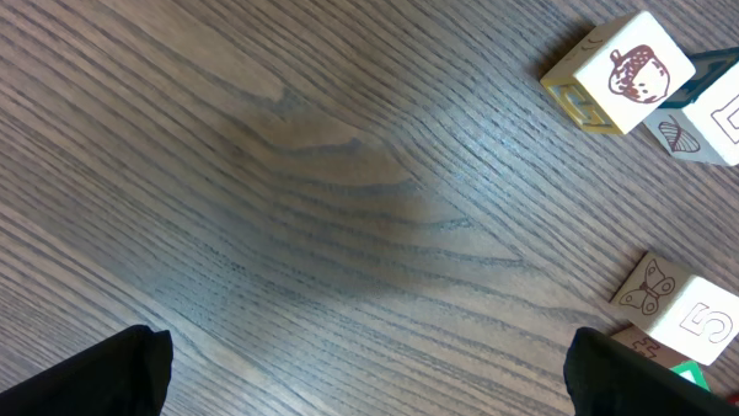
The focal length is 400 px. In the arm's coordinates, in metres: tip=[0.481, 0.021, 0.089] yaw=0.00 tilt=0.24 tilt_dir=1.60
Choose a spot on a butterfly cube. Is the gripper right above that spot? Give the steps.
Butterfly cube: pixel (684, 310)
Where the gripper would land: (352, 238)
Gap right in the image ≈ 0.134 m
Gap up in the image ≈ -0.019 m
Image right, in the arm's axes = (cos(yaw), sin(yaw)) = (cos(0.00), sin(0.00)) = (1.000, 0.000)
Image up, in the arm's axes = (-sin(yaw), cos(yaw)) = (0.000, 1.000)
Move = gap right × image right + gap up × image up = 0.134 × (1.000, 0.000) + (-0.019) × (0.000, 1.000) = (0.134, -0.019) m
Goal = tip + move = (0.481, 0.021) + (0.134, -0.019) = (0.615, 0.002) m
Distance to move = √(0.134² + (-0.019)²) = 0.135 m
Lined up (within 0.02 m)? 0.135 ≥ 0.02, so no
